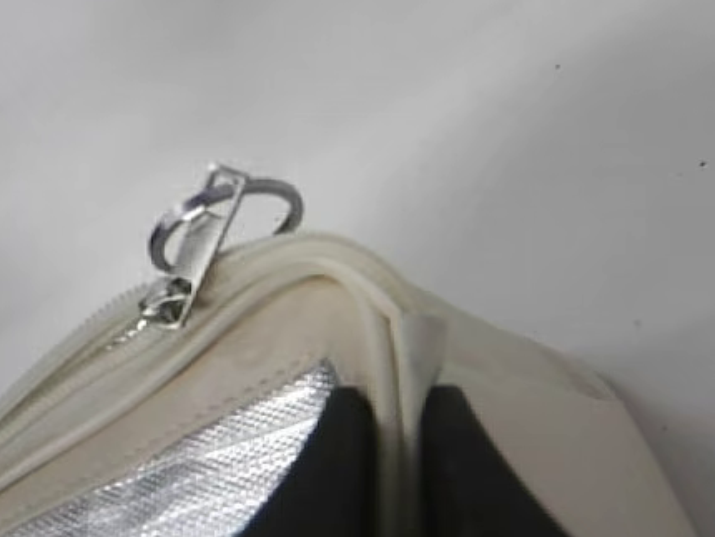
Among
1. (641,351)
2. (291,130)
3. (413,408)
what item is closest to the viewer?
(413,408)

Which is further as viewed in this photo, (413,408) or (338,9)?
(338,9)

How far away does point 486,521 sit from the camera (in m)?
0.081

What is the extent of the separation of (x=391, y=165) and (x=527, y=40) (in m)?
0.063

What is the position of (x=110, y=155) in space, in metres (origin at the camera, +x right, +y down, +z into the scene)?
(-0.107, -0.049, 0.365)

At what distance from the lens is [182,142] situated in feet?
1.135

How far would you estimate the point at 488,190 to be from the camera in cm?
26.8

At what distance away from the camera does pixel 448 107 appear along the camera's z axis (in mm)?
286

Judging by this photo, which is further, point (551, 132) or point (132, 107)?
point (132, 107)

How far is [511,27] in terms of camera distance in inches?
11.18

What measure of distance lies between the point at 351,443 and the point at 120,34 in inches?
13.27

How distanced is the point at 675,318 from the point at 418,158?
0.105 m

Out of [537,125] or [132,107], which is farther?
[132,107]

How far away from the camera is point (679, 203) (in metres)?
0.235

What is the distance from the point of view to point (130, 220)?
34.5cm

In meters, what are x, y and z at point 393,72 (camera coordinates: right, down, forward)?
(0.013, -0.073, 0.304)

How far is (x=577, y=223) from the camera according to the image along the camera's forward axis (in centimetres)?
24.8

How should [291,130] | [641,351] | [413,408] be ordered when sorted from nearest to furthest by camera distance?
[413,408] < [641,351] < [291,130]

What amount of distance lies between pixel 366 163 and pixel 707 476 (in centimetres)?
15.5

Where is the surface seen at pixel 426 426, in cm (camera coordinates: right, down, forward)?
(0.9, 2.0, 10.4)

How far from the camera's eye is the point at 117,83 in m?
0.379
